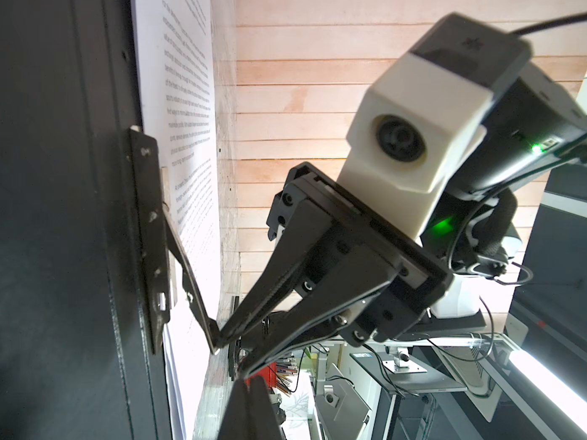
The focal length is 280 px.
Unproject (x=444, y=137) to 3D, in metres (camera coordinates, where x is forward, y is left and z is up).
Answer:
(0.096, -0.045, 0.023)

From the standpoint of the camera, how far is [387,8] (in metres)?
0.787

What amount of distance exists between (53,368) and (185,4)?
0.204 metres

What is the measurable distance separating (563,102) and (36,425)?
0.802ft

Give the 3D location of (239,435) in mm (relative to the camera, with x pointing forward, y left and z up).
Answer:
(65, 13, -49)

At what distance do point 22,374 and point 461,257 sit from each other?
0.859ft

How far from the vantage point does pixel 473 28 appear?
10.2 centimetres

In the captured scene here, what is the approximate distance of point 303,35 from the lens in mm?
769

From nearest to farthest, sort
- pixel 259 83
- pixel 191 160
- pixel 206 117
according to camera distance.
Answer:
pixel 191 160 < pixel 206 117 < pixel 259 83

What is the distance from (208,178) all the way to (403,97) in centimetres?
20.9

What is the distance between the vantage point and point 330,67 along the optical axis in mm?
804

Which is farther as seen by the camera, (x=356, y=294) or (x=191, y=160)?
(x=191, y=160)

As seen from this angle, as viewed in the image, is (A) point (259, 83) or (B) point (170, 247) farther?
(A) point (259, 83)

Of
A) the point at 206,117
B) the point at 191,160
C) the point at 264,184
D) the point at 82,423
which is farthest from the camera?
the point at 264,184

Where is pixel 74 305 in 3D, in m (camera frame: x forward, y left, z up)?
(0.068, 0.060, -0.022)

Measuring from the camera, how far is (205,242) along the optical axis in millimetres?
255

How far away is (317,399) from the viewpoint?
3.588ft

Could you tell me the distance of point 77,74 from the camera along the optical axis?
0.232ft

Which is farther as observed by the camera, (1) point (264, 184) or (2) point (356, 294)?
(1) point (264, 184)

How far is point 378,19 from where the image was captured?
0.790 meters

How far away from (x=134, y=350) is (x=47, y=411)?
4.9 cm

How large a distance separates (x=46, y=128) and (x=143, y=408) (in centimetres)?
11.4

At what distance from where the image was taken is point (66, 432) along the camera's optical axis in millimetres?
64
